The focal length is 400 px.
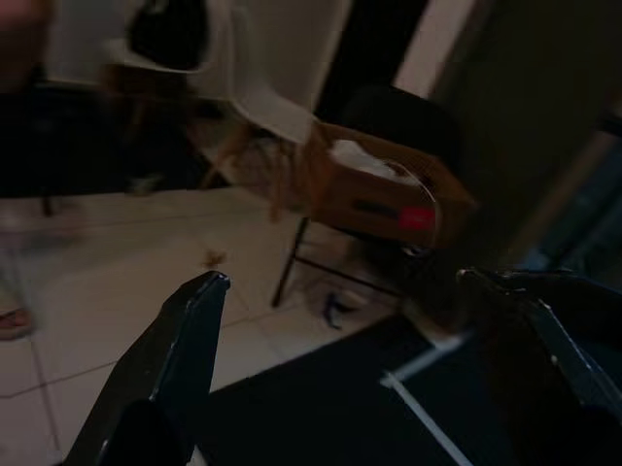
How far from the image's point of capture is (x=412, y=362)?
1.200m

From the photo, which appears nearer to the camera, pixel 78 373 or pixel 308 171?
pixel 78 373

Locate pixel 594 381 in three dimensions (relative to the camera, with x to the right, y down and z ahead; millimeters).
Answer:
(47, 25, 67)

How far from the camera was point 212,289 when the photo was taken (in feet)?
0.327

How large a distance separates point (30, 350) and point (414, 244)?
951 millimetres

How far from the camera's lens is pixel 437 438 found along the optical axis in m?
1.006

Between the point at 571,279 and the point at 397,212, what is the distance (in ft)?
2.629

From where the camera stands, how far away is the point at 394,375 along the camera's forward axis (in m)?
1.134

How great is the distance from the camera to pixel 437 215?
3.332 feet

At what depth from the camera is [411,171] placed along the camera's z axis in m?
1.245

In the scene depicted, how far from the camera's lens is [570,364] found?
0.070 metres

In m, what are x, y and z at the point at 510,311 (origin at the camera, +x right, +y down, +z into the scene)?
(0.043, 0.018, 0.088)

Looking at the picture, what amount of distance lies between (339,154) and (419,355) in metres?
0.684

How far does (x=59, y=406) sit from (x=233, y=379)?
1.197 ft

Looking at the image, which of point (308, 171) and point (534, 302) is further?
point (308, 171)

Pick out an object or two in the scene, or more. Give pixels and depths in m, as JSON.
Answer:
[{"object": "small brownish scrap", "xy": [210, 257], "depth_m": 1.314}]

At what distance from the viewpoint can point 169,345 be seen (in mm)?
74

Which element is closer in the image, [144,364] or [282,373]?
[144,364]
